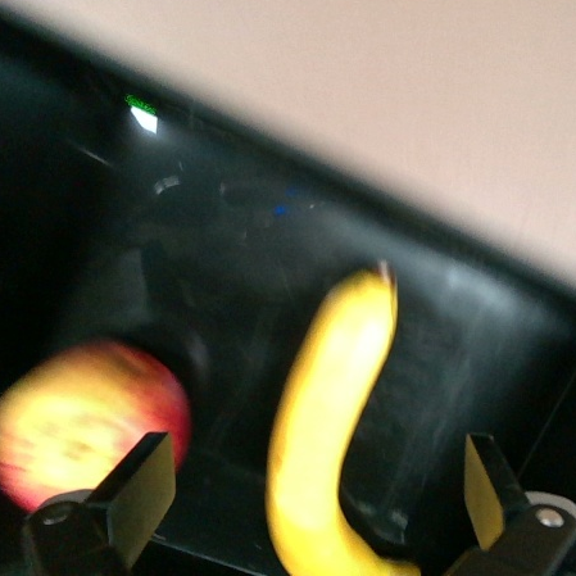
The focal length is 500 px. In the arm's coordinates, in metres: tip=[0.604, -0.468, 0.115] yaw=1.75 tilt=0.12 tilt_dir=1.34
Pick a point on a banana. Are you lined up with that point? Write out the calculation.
Banana: pixel (322, 435)
Where the gripper would land: (311, 387)
Gap right in the image ≈ 0.005 m
Gap up in the image ≈ -0.024 m
Image right, in the arm's axes = (cos(yaw), sin(yaw)) = (cos(1.75), sin(1.75)) = (-0.178, 0.984)
Image up, in the arm's axes = (-sin(yaw), cos(yaw)) = (-0.984, -0.178)
Move = gap right × image right + gap up × image up = 0.005 × (-0.178, 0.984) + (-0.024) × (-0.984, -0.178) = (0.023, 0.009) m
Target = tip + move = (0.604, -0.468) + (0.023, 0.009) = (0.627, -0.459) m
Distance to move = √(0.023² + 0.009²) = 0.025 m
Lined up (within 0.02 m)? 0.025 ≥ 0.02, so no
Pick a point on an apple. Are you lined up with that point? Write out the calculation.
Apple: pixel (82, 422)
Where the gripper would land: (311, 387)
Gap right in the image ≈ -0.095 m
Gap up in the image ≈ -0.003 m
Image right, in the arm's axes = (cos(yaw), sin(yaw)) = (cos(1.75), sin(1.75)) = (-0.178, 0.984)
Image up, in the arm's axes = (-sin(yaw), cos(yaw)) = (-0.984, -0.178)
Move = gap right × image right + gap up × image up = -0.095 × (-0.178, 0.984) + (-0.003) × (-0.984, -0.178) = (0.020, -0.093) m
Target = tip + move = (0.604, -0.468) + (0.020, -0.093) = (0.624, -0.561) m
Distance to move = √(0.020² + (-0.093)²) = 0.095 m
Lined up (within 0.02 m)? 0.095 ≥ 0.02, so no
